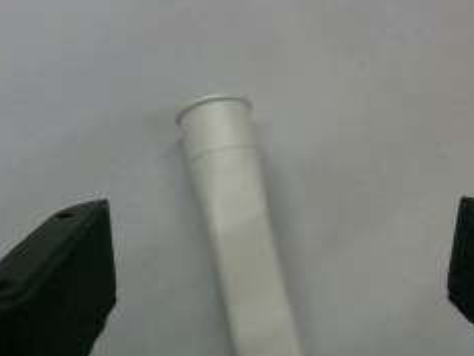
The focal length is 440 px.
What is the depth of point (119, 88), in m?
0.17
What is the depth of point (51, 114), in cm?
16.5
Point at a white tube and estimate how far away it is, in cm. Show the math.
Position in the image: (214, 123)
Edges: (212, 244), (271, 232)
Size in the image = √((271 − 212)² + (244 − 232)²) = 60 px
True size ≈ 1.9 cm
Distance from the camera = focal length × true size / size in the image = 440 × 1.9 / 60 = 13.9 cm
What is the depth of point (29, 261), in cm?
7.1
